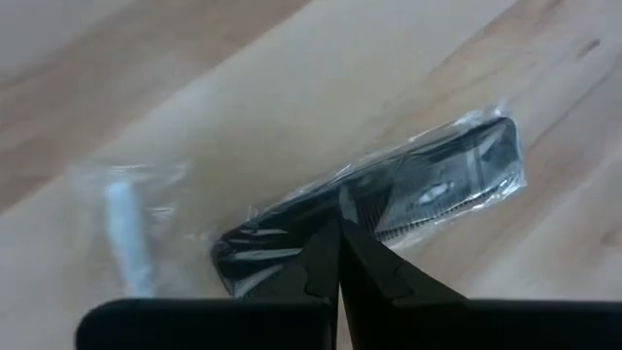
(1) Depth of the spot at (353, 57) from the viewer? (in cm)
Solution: 10.4 cm
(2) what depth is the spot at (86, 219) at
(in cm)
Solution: 8.8 cm
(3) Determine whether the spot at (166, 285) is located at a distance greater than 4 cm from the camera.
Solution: yes
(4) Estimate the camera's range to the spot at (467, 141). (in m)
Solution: 0.119 m
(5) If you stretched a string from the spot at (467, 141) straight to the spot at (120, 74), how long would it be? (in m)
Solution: 0.117 m
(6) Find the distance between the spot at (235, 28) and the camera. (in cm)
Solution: 9.3 cm
